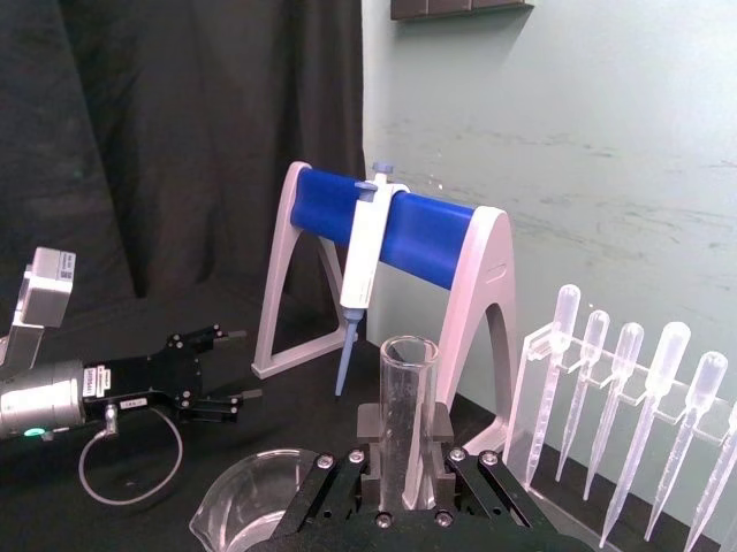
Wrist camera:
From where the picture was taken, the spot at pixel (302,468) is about 13.0 in away.
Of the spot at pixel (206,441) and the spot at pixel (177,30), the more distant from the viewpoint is the spot at pixel (177,30).
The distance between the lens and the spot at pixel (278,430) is 20.6 in.
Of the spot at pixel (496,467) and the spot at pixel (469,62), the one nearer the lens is the spot at pixel (496,467).
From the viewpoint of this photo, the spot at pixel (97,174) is 27.5 in away.
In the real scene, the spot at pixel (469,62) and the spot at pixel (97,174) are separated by 24.7 in, point to point.
